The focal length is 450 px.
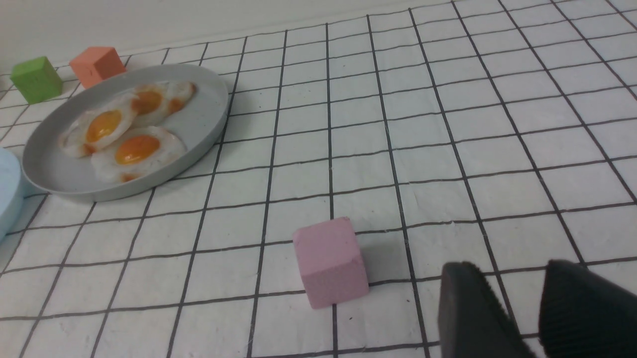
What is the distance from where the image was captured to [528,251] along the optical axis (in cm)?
26.7

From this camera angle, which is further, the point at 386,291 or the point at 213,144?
the point at 213,144

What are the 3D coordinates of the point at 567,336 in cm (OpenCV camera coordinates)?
(5.1, 3.2, 9.7)

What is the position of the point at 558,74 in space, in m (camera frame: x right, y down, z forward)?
(0.195, -0.095, 0.385)

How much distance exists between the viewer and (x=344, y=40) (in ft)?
1.618

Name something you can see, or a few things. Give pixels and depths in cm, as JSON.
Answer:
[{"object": "pink cube", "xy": [331, 260], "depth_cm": 24.3}, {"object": "eggs", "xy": [120, 134], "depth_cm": 40.2}]

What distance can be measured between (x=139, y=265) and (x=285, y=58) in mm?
274

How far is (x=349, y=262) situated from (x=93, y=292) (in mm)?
180

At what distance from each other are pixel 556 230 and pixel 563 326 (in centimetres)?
19.8

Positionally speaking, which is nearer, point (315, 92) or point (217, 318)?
point (217, 318)

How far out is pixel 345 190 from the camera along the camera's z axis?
33.1 cm

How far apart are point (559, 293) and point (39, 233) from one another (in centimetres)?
37.1

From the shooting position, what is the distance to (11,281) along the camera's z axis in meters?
0.320

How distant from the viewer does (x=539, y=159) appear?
320 mm

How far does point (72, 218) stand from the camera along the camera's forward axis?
35.8cm

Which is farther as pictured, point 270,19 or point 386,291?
point 270,19

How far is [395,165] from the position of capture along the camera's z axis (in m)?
0.341

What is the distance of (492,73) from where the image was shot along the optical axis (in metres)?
0.402
